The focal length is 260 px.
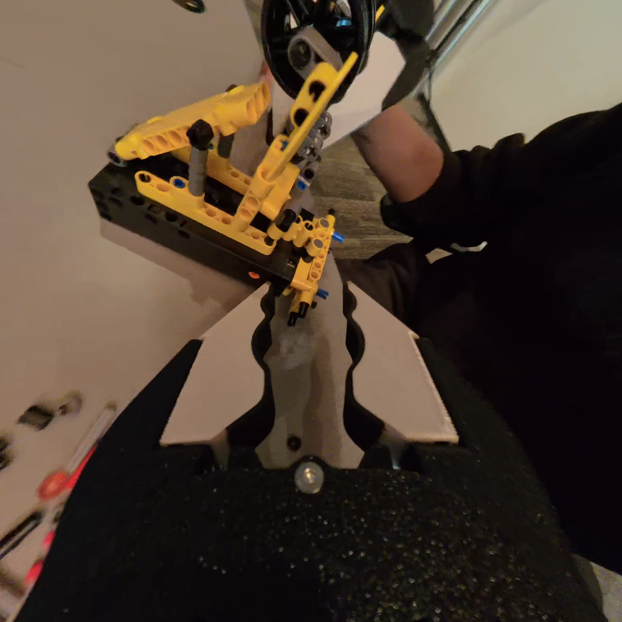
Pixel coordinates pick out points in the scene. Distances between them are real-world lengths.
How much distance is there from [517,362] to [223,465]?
28.6 centimetres

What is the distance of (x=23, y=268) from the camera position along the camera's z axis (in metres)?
0.117

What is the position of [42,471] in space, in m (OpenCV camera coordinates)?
(-0.104, 0.062, 0.101)

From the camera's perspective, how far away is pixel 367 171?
5.458 feet

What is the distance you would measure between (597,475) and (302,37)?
13.06 inches

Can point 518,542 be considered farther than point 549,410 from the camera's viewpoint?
No

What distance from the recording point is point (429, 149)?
30.3 cm

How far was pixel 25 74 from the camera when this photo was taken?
14.4 centimetres

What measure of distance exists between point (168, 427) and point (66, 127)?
18.5 cm

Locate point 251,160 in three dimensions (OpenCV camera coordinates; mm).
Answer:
(-47, -118, 205)

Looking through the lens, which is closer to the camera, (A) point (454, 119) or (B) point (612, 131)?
(B) point (612, 131)

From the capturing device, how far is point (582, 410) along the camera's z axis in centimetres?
20.9

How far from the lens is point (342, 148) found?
1622mm

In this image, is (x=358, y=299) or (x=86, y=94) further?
(x=86, y=94)

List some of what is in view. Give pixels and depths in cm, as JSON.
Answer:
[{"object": "grey table", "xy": [50, 168], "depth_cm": 13.5}, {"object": "black wheel", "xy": [276, 62], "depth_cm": 8.5}]

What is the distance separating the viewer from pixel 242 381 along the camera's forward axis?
0.077 meters

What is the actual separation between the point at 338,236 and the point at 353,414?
0.128 m

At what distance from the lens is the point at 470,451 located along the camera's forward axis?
0.198 ft
